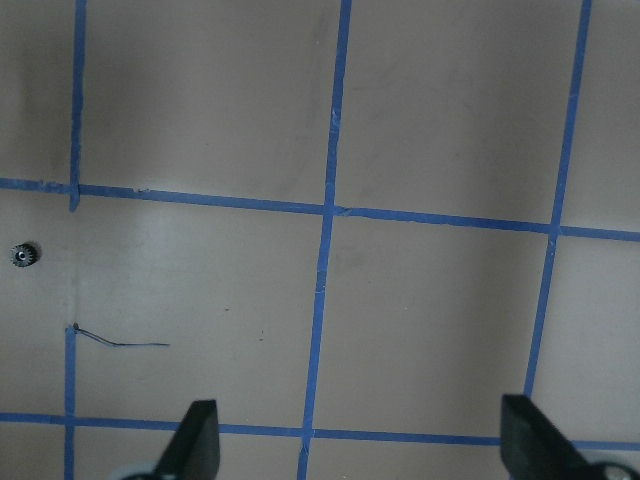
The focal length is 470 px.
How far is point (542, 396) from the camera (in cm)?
51.3
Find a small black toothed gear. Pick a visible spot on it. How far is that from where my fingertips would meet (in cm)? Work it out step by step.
Where the fingertips would meet: at (356, 407), depth ≈ 16.0 cm
Small black toothed gear: at (25, 255), depth ≈ 44.8 cm
Ahead = object depth - fingertip depth = 44.8 - 16.0 = 28.8 cm
Right of the fingertips ≈ -29.8 cm
Down from the fingertips ≈ -4.3 cm
Straight-line distance = √(ahead² + right² + down²) = √(28.8² + (-29.8)² + (-4.3)²) = 41.7 cm
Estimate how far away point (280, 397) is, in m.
0.493
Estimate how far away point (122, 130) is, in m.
0.444
